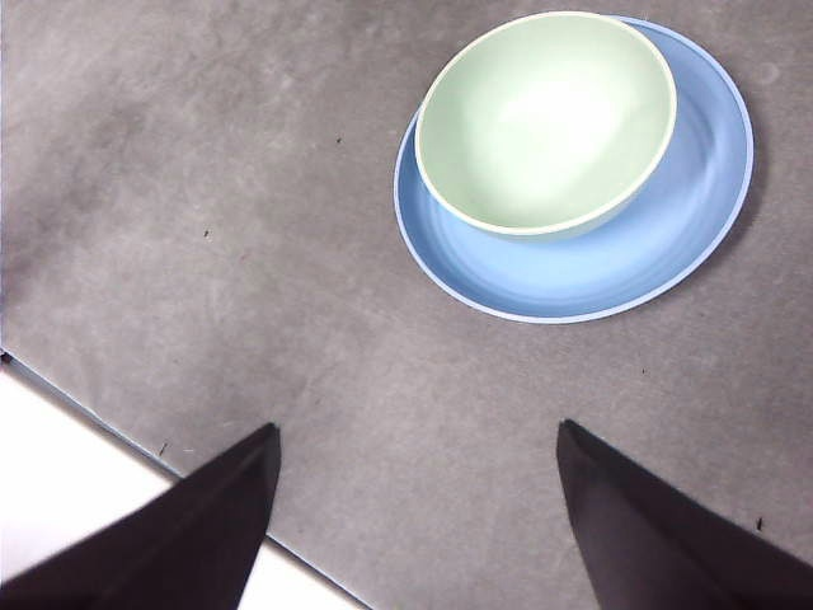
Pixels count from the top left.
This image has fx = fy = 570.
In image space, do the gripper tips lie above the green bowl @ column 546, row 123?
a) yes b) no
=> b
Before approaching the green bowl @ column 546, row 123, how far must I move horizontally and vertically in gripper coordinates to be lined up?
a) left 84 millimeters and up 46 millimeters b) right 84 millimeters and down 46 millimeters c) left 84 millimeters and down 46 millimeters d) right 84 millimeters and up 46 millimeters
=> d
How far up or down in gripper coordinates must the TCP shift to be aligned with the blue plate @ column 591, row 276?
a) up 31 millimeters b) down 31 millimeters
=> b
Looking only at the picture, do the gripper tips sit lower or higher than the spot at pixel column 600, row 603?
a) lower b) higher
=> b
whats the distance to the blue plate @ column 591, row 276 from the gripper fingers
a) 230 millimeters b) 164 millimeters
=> a
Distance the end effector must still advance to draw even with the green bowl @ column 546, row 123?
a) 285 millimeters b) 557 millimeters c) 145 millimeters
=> a
